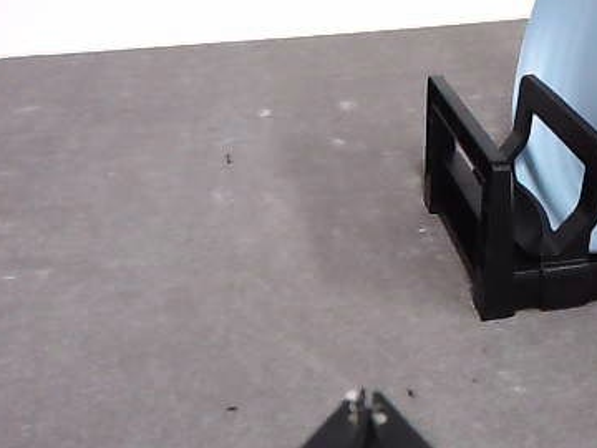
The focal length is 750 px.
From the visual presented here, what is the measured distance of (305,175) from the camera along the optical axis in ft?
1.576

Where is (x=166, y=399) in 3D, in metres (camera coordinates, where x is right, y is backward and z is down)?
(-0.053, -0.308, 0.071)

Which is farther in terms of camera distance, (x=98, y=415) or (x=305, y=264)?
(x=305, y=264)

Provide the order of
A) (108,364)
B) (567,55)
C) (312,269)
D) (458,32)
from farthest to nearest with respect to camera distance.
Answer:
(458,32), (567,55), (312,269), (108,364)

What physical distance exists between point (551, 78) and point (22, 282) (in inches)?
11.93

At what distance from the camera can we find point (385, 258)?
389 mm

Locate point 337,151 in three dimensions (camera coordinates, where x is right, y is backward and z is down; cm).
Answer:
(2.6, -50.8, -4.8)

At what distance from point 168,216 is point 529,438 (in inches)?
9.84

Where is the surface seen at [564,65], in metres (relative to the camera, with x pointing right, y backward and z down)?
(0.149, -0.417, -0.089)

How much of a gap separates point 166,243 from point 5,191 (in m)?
0.131

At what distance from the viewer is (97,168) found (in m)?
0.508

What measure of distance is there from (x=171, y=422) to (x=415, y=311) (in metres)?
0.121

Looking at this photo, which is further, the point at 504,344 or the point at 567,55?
the point at 567,55

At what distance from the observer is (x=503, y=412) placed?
28.5 cm

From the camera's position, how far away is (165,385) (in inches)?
12.42

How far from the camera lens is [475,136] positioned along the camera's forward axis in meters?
0.334

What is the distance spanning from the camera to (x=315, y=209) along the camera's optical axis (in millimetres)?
440

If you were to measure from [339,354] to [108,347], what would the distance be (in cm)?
10.3

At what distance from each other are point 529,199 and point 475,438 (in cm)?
15.2

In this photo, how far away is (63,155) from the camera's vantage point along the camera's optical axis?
0.531 m

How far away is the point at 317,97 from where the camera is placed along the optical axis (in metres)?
0.596

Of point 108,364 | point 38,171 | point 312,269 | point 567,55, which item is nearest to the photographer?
point 108,364
